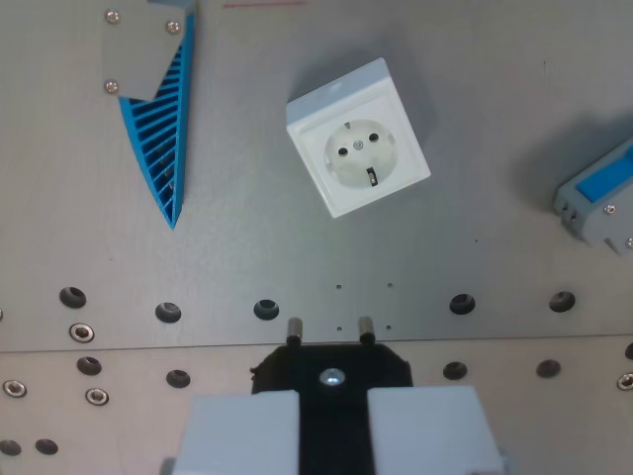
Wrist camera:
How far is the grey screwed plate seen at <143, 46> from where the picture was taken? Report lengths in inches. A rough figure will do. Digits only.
12
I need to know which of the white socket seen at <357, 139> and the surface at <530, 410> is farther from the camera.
surface at <530, 410>
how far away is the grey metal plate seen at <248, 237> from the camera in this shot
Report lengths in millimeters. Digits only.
403
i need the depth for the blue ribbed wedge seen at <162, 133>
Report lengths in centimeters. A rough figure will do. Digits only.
34
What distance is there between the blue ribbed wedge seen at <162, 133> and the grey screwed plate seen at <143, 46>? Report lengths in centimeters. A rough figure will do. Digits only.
5
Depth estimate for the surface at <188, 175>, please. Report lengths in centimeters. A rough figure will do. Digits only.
38
